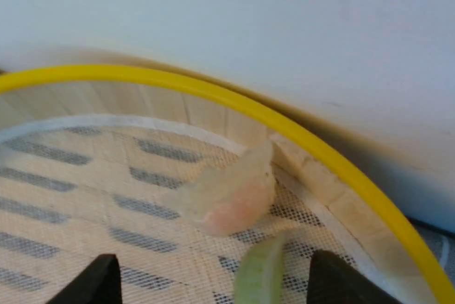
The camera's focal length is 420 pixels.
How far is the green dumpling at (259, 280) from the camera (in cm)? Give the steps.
Physical span ≈ 1.9 cm
Edges: (235, 278), (282, 283)
Apparent span = √((282 − 235)² + (283 − 278)²) = 47 px
Distance from the camera = focal length × physical span / apparent span = 420 × 1.9 / 47 = 17.0 cm
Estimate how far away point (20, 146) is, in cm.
18.9
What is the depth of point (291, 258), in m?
0.172
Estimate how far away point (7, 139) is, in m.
0.190
